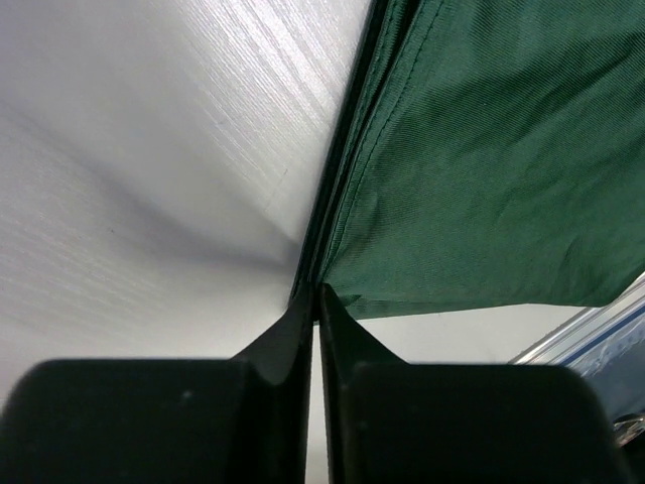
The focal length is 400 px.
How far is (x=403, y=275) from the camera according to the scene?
0.172 meters

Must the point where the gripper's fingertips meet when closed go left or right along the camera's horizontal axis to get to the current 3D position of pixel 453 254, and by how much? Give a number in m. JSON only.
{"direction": "right", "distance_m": 0.061}

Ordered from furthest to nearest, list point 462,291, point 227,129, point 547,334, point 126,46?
point 547,334 > point 462,291 > point 227,129 > point 126,46

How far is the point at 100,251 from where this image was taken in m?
0.120

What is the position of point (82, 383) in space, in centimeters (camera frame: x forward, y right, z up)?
(3.3, -2.0, -1.2)

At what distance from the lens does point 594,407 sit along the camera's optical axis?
33mm

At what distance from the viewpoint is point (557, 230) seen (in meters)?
0.196

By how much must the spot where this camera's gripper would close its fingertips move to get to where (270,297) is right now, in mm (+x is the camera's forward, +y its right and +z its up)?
(10, -18, -3)

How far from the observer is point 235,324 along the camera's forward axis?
0.531 feet

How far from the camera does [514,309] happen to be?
0.805 feet

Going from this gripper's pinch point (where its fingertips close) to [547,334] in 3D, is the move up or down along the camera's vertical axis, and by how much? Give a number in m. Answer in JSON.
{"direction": "down", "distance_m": 0.049}

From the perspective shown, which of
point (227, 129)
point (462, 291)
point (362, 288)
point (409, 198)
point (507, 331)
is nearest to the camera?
point (227, 129)

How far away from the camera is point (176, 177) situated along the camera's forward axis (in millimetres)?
115

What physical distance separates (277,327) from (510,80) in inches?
4.42

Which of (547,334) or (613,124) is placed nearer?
(613,124)

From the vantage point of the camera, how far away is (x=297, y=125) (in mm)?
119

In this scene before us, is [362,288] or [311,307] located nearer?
[311,307]

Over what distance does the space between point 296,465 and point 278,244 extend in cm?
8.4

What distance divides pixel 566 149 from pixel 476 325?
117 millimetres

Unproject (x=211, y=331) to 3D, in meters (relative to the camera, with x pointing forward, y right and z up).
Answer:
(0.159, -0.045, -0.035)

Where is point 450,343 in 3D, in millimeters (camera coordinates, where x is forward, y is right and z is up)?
(243, 78, -61)

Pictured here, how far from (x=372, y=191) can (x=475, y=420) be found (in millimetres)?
114

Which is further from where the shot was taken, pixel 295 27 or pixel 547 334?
pixel 547 334

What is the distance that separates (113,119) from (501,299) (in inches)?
8.09

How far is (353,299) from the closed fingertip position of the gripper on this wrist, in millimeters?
28

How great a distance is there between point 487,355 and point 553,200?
0.443 ft

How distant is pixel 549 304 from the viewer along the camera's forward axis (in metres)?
0.242
